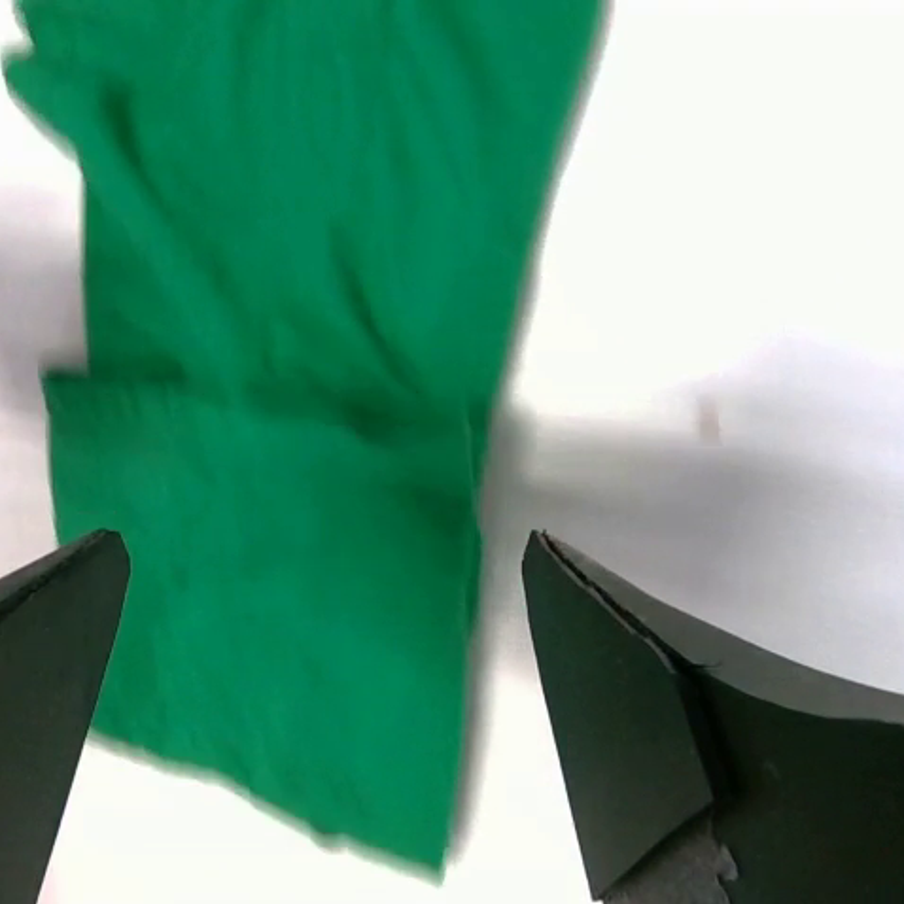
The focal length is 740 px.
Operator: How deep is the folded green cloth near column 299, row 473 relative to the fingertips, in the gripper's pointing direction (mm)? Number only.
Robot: 91
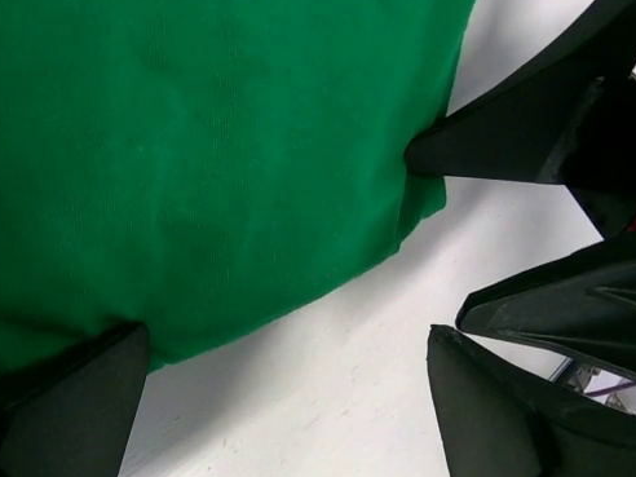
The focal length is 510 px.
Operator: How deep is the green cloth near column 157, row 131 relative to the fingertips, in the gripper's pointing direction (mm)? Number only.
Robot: 26
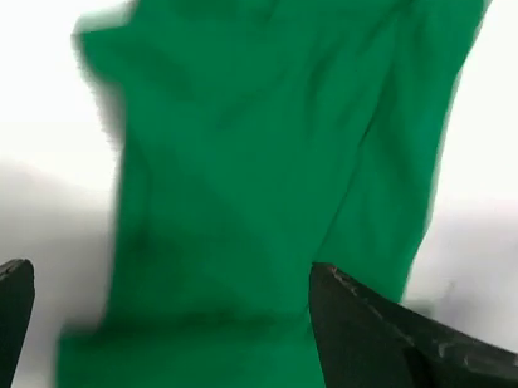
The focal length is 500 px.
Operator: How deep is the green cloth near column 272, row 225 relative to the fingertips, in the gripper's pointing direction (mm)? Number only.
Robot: 86
